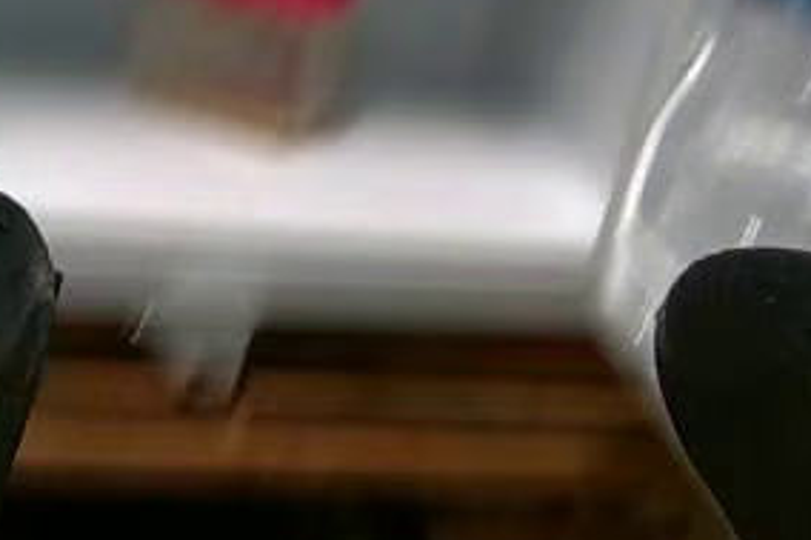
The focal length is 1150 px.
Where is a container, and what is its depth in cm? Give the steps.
Position in the image: (241, 27)
Edges: (134, 4), (345, 57)
Apparent size = sqrt((345 - 134)^2 + (57 - 4)^2) = 218 px
True size ≈ 9.0 cm
Distance = focal length * true size / apparent size = 1150 * 9.0 / 218 = 47.5 cm
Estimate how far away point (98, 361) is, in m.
0.396
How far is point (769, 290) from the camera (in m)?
0.087
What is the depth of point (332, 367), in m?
0.415
